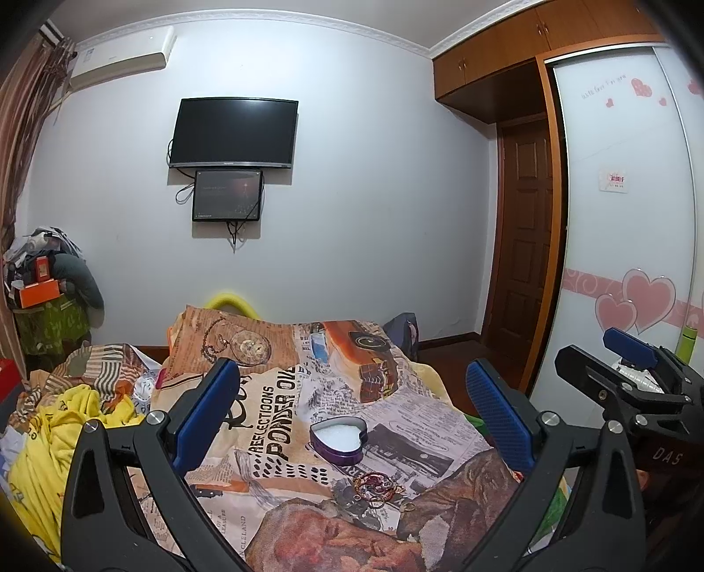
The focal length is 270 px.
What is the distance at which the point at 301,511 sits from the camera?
239mm

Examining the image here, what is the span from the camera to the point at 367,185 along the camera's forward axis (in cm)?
167.7

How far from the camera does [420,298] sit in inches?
79.46

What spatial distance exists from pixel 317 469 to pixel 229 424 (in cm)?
17.6

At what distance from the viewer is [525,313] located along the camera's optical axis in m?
1.794

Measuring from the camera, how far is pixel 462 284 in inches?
85.25

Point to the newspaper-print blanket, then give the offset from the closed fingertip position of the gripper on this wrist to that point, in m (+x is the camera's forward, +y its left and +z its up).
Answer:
[408, 423], offset (0.344, -0.111, -0.240)

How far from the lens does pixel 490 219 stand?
2121 mm

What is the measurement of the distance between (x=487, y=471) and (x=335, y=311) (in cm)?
149.7

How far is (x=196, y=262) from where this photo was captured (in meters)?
1.382

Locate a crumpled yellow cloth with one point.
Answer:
(56, 423)

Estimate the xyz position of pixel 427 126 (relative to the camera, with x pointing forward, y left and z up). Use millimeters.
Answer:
(1744, -564, 1184)

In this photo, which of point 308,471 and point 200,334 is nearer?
point 308,471

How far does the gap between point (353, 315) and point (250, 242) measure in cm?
82.8

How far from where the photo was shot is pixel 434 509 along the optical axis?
0.259 m

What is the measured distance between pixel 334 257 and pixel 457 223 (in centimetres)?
105.2

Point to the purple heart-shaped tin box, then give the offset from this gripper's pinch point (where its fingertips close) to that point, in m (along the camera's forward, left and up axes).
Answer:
(338, 442), offset (0.272, 0.024, -0.235)

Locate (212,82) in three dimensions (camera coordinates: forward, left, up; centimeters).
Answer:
(115.4, 86.8, 124.4)

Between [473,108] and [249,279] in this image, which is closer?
[249,279]

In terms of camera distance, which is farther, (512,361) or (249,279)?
(512,361)
